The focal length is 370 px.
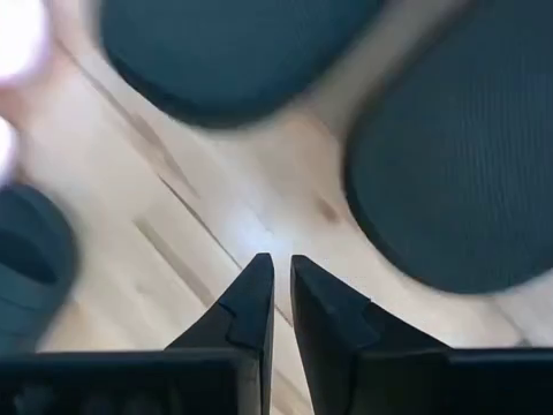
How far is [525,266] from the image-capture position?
10.71 inches

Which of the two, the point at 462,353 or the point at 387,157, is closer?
the point at 462,353

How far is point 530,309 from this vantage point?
0.946ft

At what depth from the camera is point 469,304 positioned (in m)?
0.293

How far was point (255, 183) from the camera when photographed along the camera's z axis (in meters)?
0.302

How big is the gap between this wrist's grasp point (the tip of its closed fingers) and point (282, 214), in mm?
192

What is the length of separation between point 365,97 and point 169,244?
19.7cm

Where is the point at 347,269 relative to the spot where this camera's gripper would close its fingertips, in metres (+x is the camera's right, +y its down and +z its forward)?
(0.052, 0.030, 0.190)

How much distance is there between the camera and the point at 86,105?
31.1 cm

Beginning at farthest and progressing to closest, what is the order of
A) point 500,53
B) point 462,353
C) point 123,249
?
1. point 123,249
2. point 500,53
3. point 462,353

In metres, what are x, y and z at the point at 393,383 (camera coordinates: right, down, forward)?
(0.015, 0.022, 0.047)

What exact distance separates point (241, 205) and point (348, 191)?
8.6 centimetres

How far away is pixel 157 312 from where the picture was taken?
31.6 cm

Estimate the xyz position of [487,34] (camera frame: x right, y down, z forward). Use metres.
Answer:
(0.150, -0.123, 0.272)

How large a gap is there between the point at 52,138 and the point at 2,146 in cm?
4.9

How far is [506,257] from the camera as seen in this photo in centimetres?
26.9

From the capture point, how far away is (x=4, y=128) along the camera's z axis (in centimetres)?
31.7

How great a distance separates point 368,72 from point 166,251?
0.711 ft

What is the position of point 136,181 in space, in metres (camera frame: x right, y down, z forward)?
(-0.119, -0.022, 0.311)

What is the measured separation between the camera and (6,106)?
0.318 m

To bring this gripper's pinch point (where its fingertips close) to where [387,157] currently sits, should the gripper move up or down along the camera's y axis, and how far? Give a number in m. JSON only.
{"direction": "up", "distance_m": 0.056}

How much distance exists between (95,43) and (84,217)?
0.149 meters

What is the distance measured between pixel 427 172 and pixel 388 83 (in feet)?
0.241

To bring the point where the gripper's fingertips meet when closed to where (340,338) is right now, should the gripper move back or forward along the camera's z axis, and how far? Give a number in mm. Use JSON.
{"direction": "back", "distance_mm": 45}

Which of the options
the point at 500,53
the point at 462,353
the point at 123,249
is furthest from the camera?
the point at 123,249

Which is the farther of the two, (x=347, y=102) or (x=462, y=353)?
(x=347, y=102)

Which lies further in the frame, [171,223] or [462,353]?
[171,223]
